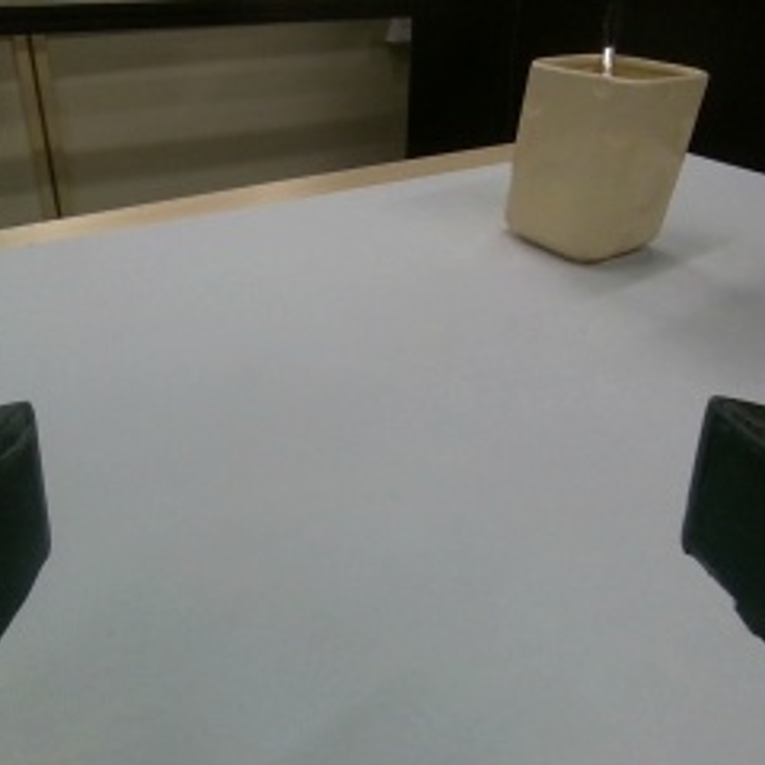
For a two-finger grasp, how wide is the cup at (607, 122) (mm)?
96 millimetres
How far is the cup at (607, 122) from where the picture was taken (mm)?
383 millimetres
